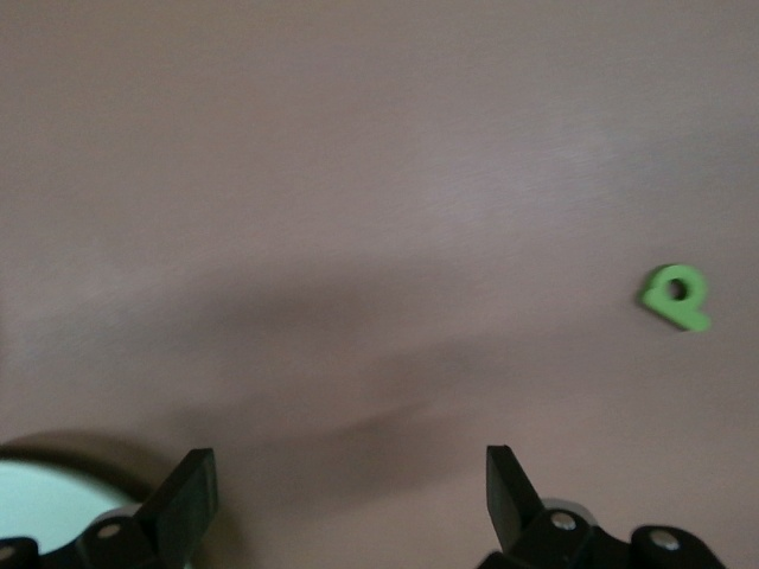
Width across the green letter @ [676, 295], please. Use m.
0.031 metres

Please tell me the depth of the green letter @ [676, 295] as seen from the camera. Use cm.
22.2 centimetres

